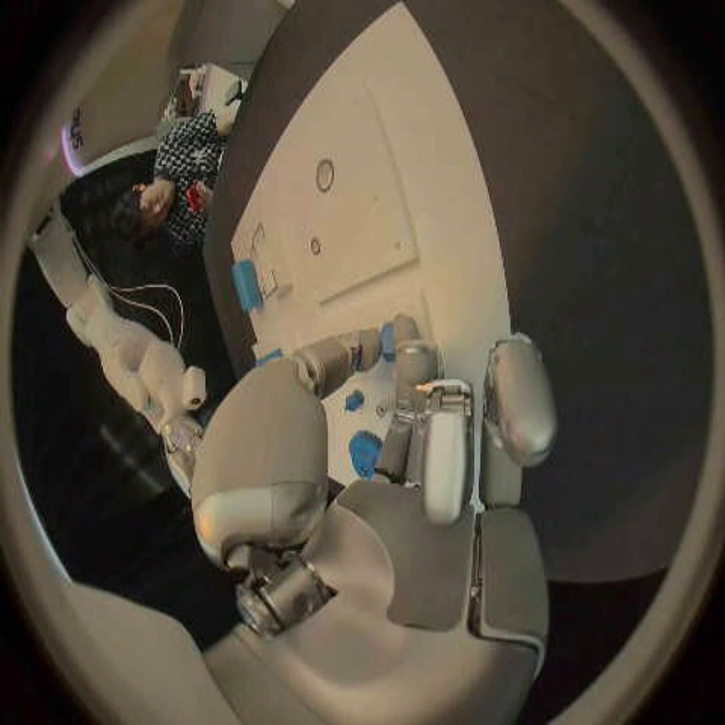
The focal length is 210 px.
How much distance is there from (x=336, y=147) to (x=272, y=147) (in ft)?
0.403

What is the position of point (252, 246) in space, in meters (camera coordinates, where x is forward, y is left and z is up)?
(0.228, 0.145, 0.120)

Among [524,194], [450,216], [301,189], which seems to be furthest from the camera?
[301,189]

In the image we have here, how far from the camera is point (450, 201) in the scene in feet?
0.340

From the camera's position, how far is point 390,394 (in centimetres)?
17.9

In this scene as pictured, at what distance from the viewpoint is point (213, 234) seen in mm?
388

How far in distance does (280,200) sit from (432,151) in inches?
6.72

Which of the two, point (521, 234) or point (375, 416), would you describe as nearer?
point (521, 234)

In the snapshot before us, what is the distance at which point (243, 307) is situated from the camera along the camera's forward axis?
26.5 cm

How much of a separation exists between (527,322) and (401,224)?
0.095 meters

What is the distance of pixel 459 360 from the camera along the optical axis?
13.2 centimetres

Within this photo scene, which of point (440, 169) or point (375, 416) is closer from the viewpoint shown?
point (440, 169)

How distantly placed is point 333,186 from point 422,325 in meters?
0.116

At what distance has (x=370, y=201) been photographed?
0.129 metres

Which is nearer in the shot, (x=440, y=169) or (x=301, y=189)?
(x=440, y=169)

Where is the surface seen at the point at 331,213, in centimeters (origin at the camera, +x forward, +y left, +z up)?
(15.3, 2.8, 9.9)

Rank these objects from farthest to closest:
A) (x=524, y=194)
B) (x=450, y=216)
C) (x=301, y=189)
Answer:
1. (x=301, y=189)
2. (x=450, y=216)
3. (x=524, y=194)

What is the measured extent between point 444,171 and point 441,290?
62mm

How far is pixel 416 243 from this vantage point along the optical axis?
4.93 inches

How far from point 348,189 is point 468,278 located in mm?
104

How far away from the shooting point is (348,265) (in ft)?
0.520

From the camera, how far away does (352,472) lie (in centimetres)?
27.7

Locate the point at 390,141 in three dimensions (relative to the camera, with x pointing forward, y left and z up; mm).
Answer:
(109, -18, 122)
